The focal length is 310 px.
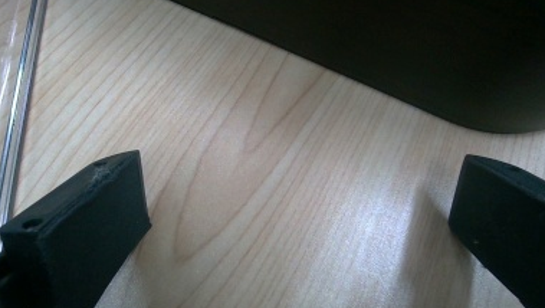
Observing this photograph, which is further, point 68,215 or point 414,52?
point 414,52

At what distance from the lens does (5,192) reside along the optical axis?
0.097 meters

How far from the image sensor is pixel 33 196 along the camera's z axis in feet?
0.317

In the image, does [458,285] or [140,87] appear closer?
[458,285]

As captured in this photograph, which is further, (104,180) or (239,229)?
(239,229)

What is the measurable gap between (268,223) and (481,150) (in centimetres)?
7.6

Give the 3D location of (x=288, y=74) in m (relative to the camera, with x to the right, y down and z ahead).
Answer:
(0.006, -0.030, 0.118)

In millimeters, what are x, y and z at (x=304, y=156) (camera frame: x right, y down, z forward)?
(10, 1, 104)

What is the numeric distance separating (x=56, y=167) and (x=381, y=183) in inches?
4.16

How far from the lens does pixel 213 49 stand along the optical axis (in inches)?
4.82

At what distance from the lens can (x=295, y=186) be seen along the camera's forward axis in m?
0.099

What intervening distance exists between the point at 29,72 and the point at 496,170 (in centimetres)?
15.5

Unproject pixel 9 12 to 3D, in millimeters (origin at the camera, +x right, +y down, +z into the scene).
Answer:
(-111, -60, 130)

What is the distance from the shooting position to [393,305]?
0.085 meters

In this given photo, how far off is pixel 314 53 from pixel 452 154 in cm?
5.9

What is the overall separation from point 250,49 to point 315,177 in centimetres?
5.8

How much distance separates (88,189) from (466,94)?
0.105 m

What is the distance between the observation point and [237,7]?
0.379ft

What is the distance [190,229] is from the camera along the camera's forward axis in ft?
0.306

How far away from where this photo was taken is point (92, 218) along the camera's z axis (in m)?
0.062

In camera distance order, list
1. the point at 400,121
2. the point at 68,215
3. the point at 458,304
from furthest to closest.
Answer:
the point at 400,121 > the point at 458,304 > the point at 68,215

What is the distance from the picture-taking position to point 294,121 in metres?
0.109

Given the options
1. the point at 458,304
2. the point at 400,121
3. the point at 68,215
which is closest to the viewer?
the point at 68,215
